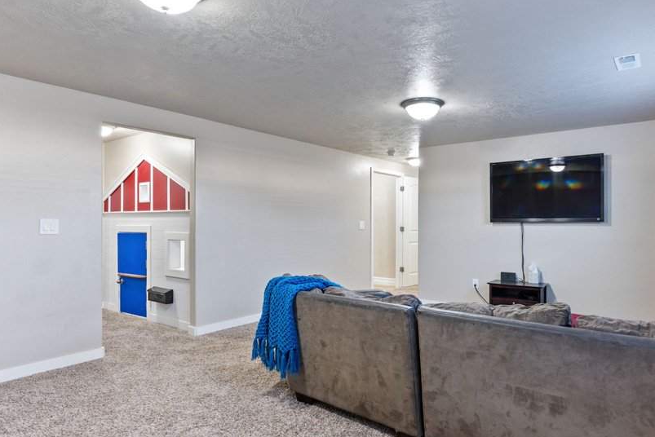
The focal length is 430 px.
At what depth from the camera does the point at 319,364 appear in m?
2.45

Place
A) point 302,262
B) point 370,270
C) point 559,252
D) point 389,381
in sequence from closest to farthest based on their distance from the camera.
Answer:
point 389,381 < point 559,252 < point 302,262 < point 370,270

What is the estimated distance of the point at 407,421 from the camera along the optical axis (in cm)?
205

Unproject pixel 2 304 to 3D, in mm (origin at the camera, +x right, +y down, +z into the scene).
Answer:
(-2294, 617, 3211)

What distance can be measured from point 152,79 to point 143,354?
7.34ft

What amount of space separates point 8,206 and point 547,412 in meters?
3.64

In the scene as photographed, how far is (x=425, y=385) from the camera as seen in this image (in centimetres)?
196

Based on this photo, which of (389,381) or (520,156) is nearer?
(389,381)

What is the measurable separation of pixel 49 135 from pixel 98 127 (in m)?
0.37

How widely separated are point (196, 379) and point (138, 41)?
7.33ft

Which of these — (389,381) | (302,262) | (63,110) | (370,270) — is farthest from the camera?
(370,270)

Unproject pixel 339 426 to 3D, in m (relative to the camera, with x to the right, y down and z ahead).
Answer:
(0.07, 1.14, 2.30)

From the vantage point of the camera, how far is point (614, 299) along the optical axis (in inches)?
168

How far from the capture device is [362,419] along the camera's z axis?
2.37m

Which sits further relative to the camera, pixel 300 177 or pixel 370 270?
pixel 370 270

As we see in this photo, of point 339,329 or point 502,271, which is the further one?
point 502,271

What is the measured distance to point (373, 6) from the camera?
2.11m

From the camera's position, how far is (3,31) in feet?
8.34

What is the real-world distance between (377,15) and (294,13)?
1.36 ft

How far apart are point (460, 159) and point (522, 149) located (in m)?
0.77

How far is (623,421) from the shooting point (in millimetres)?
1419

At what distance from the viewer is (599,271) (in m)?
4.37

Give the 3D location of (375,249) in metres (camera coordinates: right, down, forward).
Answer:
(0.89, 0.56, 7.71)
